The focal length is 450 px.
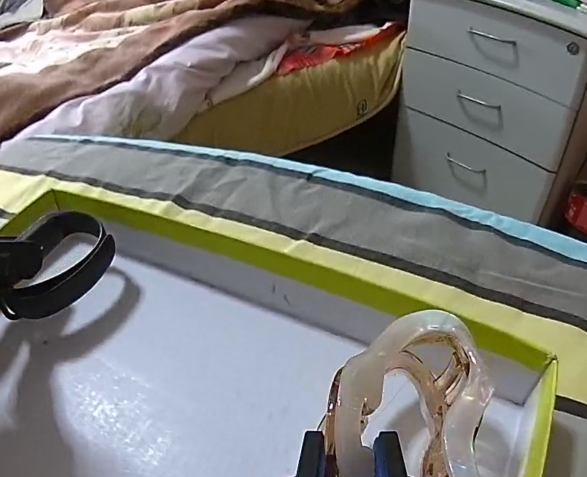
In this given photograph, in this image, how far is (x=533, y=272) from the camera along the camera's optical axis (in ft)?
0.714

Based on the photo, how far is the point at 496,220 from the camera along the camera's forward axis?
0.253m

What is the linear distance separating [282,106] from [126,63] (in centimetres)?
30.5

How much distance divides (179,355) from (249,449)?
0.177 feet

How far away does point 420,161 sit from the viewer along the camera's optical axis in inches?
39.18

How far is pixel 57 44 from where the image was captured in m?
1.015

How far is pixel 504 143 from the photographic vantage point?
0.808 meters

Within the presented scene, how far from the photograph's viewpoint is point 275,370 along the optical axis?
6.91 inches

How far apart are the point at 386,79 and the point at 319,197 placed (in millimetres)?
747

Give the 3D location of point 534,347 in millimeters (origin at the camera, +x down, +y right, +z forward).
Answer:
(37, 86, 142)

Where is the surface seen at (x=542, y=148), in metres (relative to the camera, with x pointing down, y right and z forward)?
(-0.191, 0.456, 0.746)

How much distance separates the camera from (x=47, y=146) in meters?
0.371

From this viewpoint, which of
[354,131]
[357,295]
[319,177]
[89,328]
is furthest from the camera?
[354,131]

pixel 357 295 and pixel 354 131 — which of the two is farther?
pixel 354 131

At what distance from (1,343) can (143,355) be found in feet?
0.284

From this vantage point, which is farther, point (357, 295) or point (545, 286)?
point (545, 286)

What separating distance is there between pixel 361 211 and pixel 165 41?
623mm

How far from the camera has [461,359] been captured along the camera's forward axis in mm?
134

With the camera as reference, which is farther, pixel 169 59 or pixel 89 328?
pixel 169 59

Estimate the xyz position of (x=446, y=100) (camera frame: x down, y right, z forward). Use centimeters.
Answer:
(-29.8, 30.4, 86.6)

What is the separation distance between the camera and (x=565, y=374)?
16.7 cm

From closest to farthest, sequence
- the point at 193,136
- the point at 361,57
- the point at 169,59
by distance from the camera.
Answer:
1. the point at 169,59
2. the point at 193,136
3. the point at 361,57

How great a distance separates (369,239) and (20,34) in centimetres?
184.0
